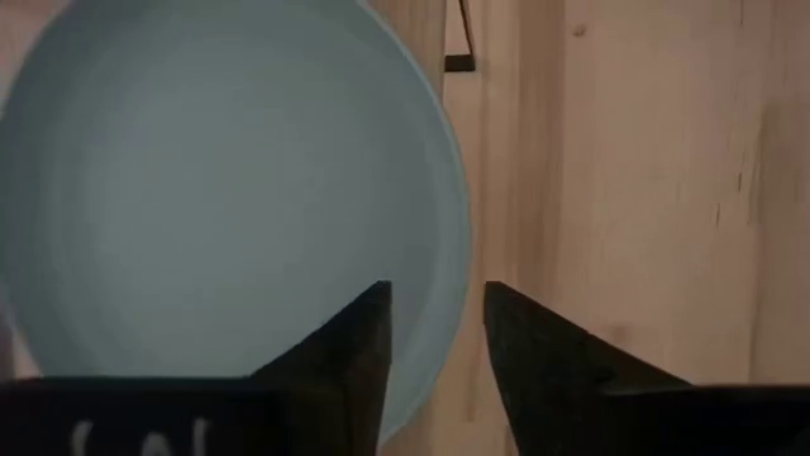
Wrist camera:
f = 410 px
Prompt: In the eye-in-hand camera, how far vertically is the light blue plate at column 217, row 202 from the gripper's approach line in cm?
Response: Up: 1.4 cm.

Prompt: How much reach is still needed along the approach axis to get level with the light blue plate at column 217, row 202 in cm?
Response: 5.1 cm.

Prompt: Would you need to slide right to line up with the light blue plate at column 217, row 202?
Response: No.

